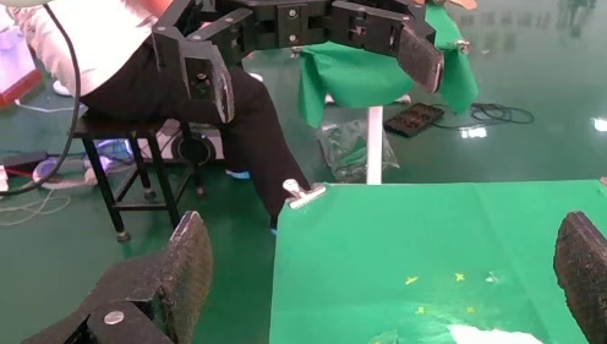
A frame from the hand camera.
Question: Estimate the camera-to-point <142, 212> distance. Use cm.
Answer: About 218cm

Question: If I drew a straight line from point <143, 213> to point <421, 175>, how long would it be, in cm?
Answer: About 117cm

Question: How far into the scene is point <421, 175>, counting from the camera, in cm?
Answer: About 231cm

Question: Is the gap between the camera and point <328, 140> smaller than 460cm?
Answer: Yes

